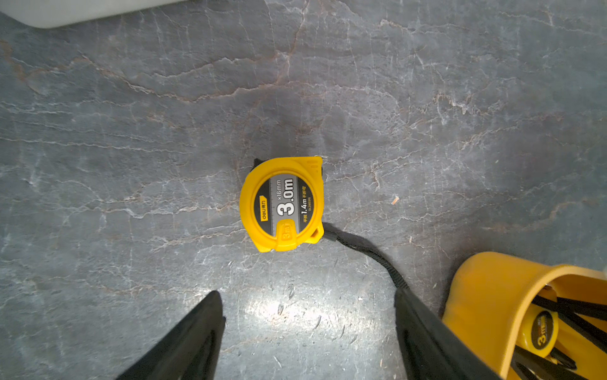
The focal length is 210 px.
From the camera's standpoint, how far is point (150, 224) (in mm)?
153

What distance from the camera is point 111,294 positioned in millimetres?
150

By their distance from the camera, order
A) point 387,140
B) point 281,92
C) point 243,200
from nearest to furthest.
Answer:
point 243,200 → point 281,92 → point 387,140

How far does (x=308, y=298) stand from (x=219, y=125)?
0.151m

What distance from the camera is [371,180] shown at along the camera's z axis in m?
0.187

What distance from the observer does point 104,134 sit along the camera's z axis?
14.4 centimetres

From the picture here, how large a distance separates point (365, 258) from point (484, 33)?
0.752 ft

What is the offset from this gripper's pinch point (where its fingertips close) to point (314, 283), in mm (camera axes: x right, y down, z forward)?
(7, 29, 86)

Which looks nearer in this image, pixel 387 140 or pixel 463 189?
pixel 387 140

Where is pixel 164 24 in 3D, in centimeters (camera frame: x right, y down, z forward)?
(-9.9, -10.4, 14.7)

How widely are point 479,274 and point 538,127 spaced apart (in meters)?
0.164

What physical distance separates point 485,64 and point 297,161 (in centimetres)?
21.1

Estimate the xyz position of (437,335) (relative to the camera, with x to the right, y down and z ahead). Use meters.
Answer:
(0.038, 0.041, 0.062)

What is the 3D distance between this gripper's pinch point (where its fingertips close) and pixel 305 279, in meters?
0.088

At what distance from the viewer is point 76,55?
0.138m

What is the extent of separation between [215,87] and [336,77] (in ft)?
0.311

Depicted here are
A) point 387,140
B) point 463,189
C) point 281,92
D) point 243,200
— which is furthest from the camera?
point 463,189

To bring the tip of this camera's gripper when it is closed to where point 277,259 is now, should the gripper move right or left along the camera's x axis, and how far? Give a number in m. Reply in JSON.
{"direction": "left", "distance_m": 0.024}

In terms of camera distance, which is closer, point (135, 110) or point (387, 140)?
point (135, 110)

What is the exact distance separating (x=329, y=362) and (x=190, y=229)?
16.2 cm

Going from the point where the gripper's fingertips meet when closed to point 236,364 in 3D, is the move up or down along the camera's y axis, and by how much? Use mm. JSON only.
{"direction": "down", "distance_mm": 87}

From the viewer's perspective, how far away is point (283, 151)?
0.556ft

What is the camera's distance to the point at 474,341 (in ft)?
0.549

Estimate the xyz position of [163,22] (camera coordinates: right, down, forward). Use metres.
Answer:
(-0.100, -0.105, 0.147)

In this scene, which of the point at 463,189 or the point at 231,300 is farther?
the point at 463,189

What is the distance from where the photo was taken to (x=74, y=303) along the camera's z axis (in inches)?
5.74

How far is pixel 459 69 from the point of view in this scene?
0.651ft
